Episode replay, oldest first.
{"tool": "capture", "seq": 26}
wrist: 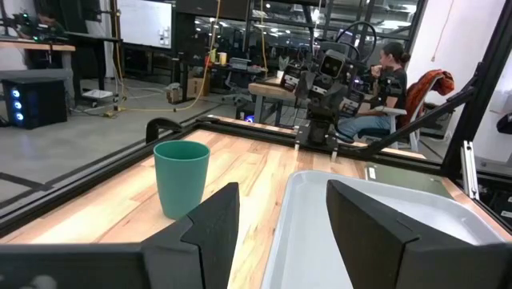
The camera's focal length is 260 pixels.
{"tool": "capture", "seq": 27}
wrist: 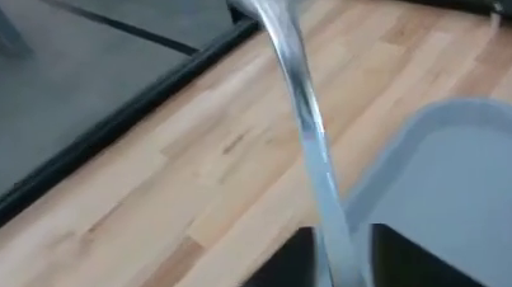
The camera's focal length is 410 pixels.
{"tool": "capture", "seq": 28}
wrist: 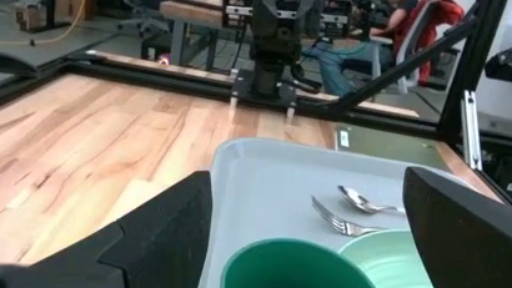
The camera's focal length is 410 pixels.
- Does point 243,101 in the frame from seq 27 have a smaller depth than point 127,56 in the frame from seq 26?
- Yes.
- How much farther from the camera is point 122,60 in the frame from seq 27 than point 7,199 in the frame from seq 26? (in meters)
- 0.9 m.
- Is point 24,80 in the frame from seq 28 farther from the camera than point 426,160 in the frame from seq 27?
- Yes.
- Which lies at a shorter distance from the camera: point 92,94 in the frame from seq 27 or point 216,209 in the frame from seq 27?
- Point 216,209 in the frame from seq 27.
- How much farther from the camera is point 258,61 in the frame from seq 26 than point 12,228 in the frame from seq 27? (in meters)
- 4.0 m.
